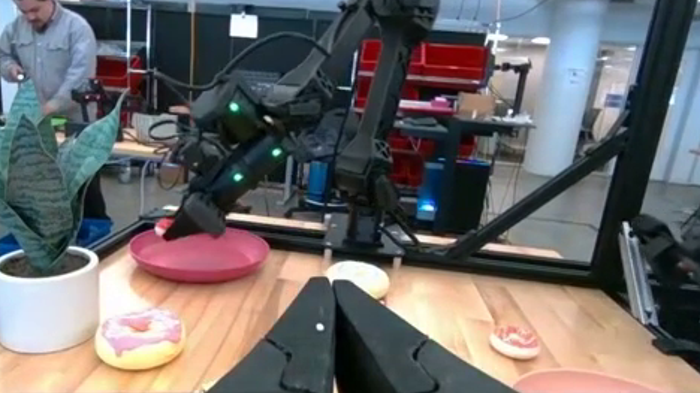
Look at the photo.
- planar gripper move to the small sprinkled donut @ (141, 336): 146 millimeters left, 193 millimeters down
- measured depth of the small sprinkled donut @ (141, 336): 440 millimeters
